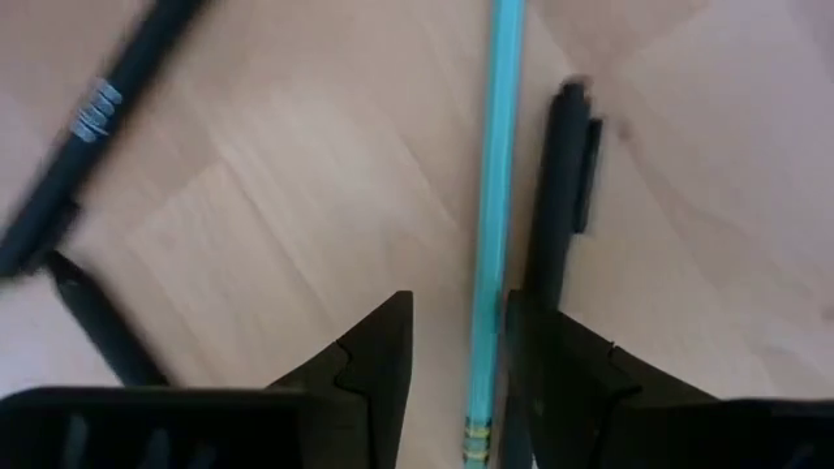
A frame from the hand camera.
The blue pencil is positioned to the gripper's right.
Looking through the wrist camera, the vertical separation between the gripper's forward line and the blue pencil is 2.6in up.
The approach depth from the fingertips to the blue pencil is about 0.7in.
